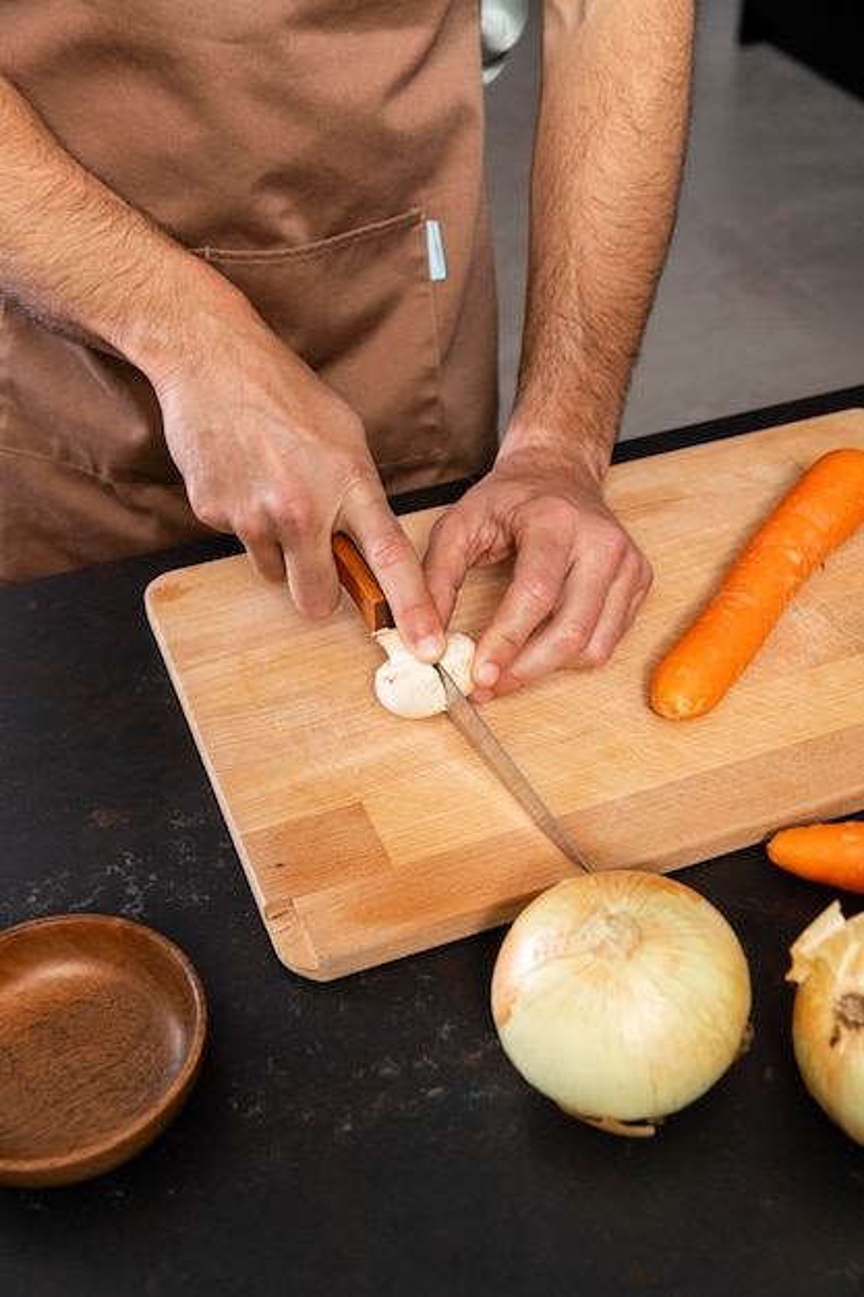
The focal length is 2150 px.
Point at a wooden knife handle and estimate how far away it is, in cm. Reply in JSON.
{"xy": [361, 583], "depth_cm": 89.0}
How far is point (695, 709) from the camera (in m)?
0.889
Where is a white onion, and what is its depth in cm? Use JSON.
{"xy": [622, 997], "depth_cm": 71.6}
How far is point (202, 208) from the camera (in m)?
0.974
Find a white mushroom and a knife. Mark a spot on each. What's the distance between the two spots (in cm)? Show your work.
White mushroom: at (419, 678), depth ≈ 88.6 cm
Knife: at (454, 699), depth ≈ 88.7 cm
Offset across the image ≈ 1.7 cm
Depth offset = 88.7 - 88.6 = 0.1 cm
Straight-line distance = √(offset across the image² + depth offset²) = √(1.7² + 0.1²) = 1.7 cm
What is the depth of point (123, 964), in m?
0.780
